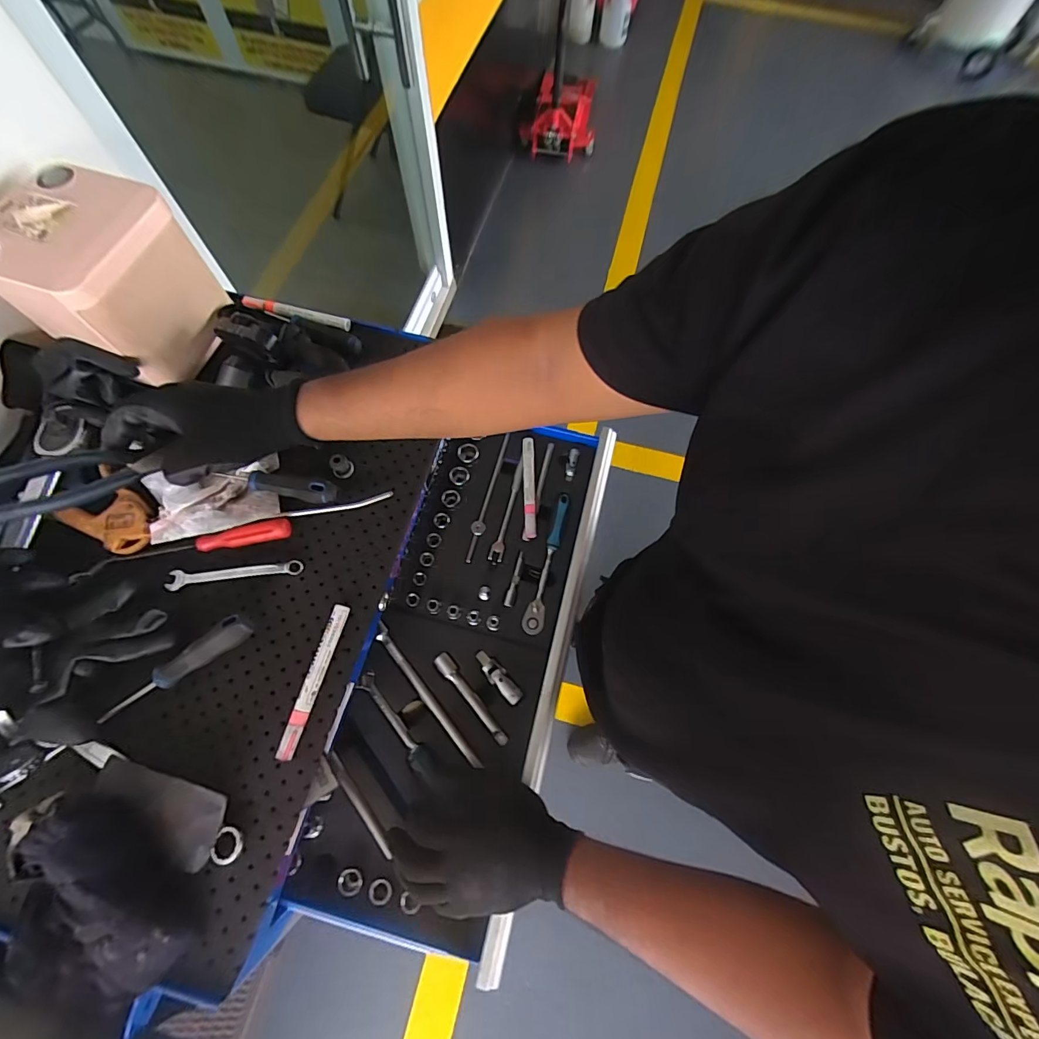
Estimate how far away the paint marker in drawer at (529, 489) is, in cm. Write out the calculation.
Opposite edges: (528, 436), (530, 541)
Physical size across the line of sight ≈ 13.9 cm
Apparent size = √((530 - 528)² + (541 - 436)²) = 105 px
Focal length ≈ 460 px
Distance from the camera = focal length × physical size / apparent size = 460 × 13.9 / 105 = 60.9 cm
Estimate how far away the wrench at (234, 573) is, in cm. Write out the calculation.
Opposite edges: (164, 582), (304, 565)
Physical size across the line of sight ≈ 14.7 cm
Apparent size = √((304 - 164)² + (582 - 565)²) = 141 px
Distance from the camera = focal length × physical size / apparent size = 460 × 14.7 / 141 = 48.0 cm
